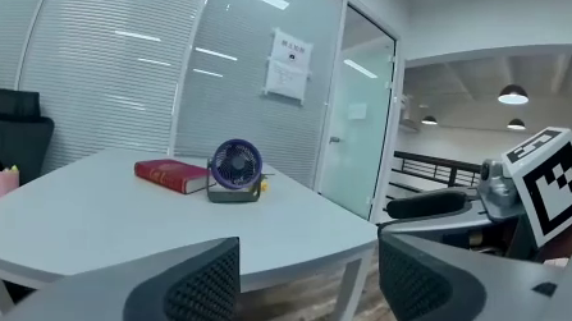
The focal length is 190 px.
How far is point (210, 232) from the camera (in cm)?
37.7
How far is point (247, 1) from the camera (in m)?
1.146
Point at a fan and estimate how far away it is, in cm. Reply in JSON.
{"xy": [234, 166], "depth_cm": 55.9}
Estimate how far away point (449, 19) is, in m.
1.819
